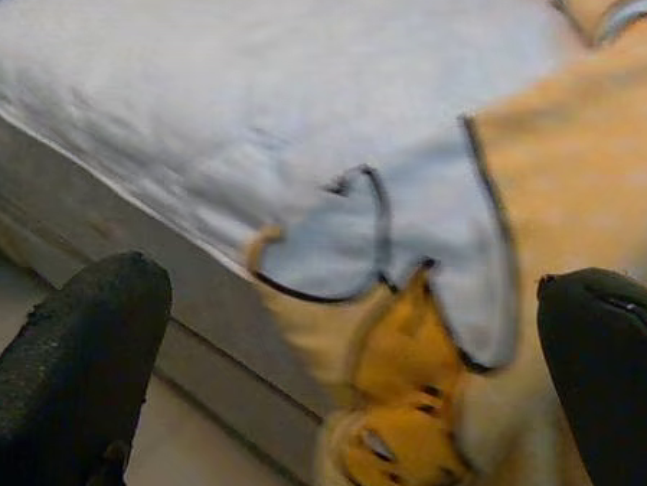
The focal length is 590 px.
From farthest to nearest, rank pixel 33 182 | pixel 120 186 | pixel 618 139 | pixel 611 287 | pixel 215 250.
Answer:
1. pixel 33 182
2. pixel 120 186
3. pixel 215 250
4. pixel 618 139
5. pixel 611 287

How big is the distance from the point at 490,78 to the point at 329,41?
187 millimetres

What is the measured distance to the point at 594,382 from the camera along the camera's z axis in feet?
0.281

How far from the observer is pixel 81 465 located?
0.069 meters

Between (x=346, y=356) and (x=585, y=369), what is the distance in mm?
318

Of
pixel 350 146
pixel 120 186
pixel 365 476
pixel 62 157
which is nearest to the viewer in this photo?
pixel 365 476

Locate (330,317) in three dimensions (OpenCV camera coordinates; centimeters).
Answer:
(0.5, 5.2, 41.1)

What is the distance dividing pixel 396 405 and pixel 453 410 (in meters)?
0.048

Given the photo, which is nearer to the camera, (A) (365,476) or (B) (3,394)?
(B) (3,394)

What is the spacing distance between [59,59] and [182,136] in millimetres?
281

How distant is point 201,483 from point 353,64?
0.668 metres

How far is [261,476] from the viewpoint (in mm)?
882

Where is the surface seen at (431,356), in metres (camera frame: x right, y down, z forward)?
(0.064, 0.068, 0.350)

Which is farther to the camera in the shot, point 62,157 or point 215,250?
point 62,157

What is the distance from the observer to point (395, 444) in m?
0.357

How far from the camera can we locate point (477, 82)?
1.533 ft

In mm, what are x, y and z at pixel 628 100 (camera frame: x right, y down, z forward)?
(170, -80, 332)

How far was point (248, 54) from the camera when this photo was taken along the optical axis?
0.603m

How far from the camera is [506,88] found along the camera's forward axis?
45.2 centimetres

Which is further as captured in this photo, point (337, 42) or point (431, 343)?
point (337, 42)

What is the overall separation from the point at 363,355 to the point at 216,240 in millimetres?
197

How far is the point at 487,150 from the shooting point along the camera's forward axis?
0.370 m

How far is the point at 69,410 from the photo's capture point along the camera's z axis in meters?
0.065
